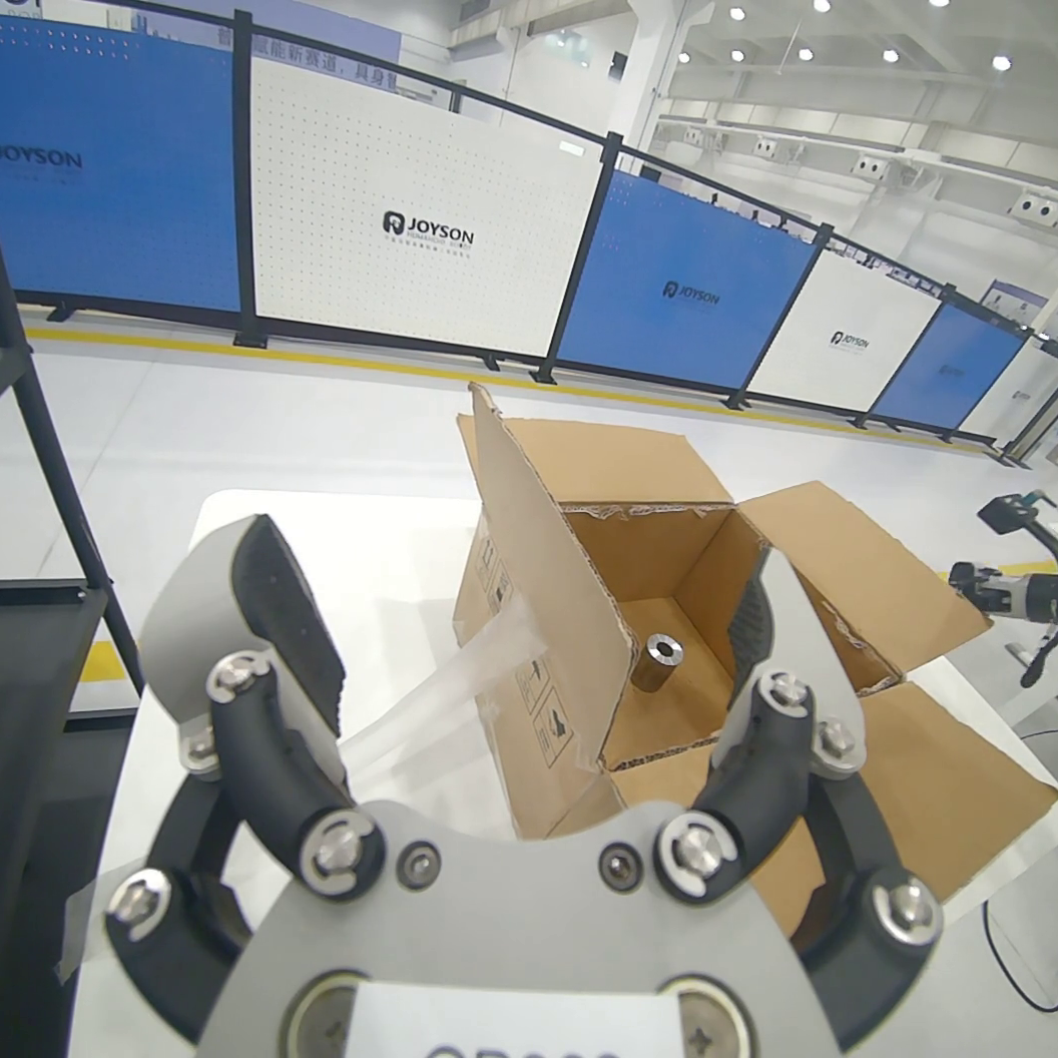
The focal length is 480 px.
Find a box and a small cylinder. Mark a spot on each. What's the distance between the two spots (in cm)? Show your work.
Box: pixel (617, 534), depth ≈ 48.9 cm
Small cylinder: pixel (662, 651), depth ≈ 49.0 cm
Difference in the image plane ≈ 12.9 cm
Depth difference = 49.0 − 48.9 = 0.1 cm
Distance = √(difference in the image plane² + depth difference²) = √(12.9² + 0.1²) = 12.9 cm
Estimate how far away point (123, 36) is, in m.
1.39
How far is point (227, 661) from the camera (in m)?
0.08
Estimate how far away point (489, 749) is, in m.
0.42
